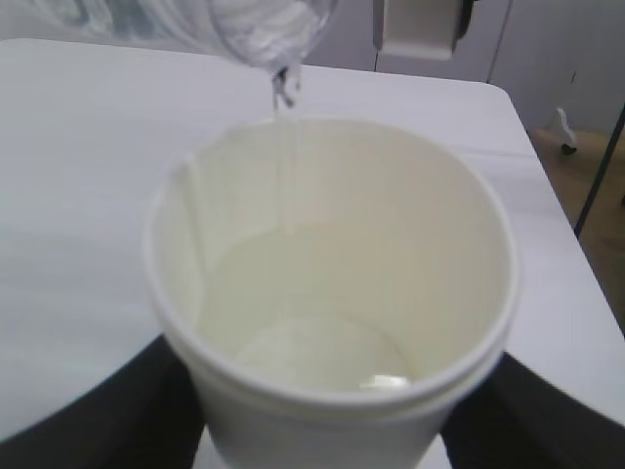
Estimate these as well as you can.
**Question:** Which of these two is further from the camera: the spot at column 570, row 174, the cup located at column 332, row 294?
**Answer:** The spot at column 570, row 174

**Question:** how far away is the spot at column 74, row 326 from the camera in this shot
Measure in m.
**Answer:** ~0.237 m

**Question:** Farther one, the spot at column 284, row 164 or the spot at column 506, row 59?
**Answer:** The spot at column 506, row 59

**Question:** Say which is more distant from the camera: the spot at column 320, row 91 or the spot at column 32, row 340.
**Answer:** The spot at column 320, row 91

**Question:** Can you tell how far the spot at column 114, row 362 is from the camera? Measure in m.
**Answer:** ~0.224 m

